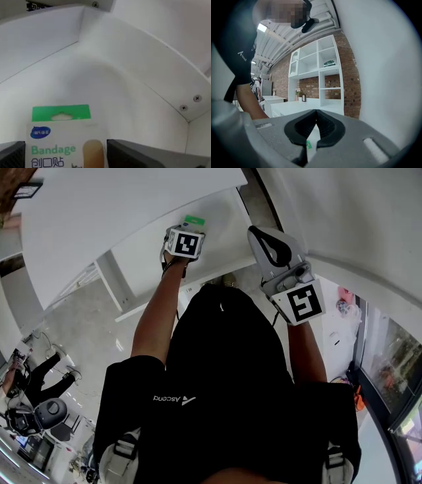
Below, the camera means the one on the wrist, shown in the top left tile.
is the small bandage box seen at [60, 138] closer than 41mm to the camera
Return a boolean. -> false
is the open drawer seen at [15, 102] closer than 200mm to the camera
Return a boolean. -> true
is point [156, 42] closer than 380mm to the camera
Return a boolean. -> true
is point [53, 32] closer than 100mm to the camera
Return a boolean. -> false
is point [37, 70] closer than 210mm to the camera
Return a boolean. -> true
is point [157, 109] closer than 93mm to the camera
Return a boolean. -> false
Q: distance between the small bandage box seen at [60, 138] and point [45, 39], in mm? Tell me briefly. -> The estimated distance from point [45, 39] to the small bandage box seen at [60, 138] is 148mm.
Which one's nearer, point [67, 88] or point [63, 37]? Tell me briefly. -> Between point [67, 88] and point [63, 37], the lens is nearest to point [67, 88].
